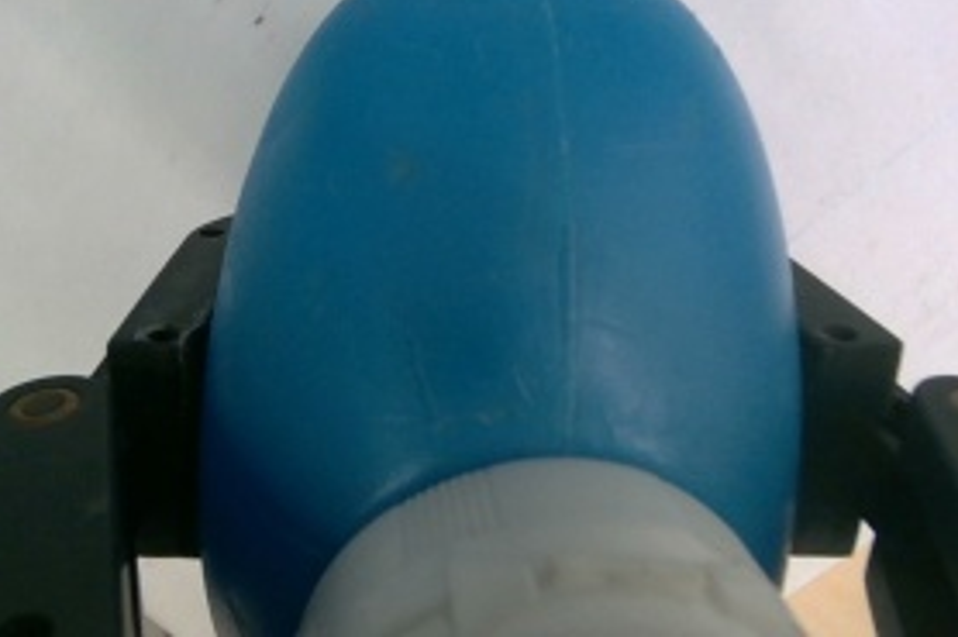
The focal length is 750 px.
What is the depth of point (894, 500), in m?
0.074
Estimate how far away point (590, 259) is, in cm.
7.0
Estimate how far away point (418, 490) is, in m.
0.062
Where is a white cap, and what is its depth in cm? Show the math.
Position in the image: (546, 545)
Edges: (346, 547), (742, 547)
Size in the image = 742 - 346 = 396 px
Real size ≈ 3.0 cm
Distance = focal length * real size / size in the image = 750 * 3.0 / 396 = 5.7 cm
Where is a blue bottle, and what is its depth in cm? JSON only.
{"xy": [504, 287], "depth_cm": 6.8}
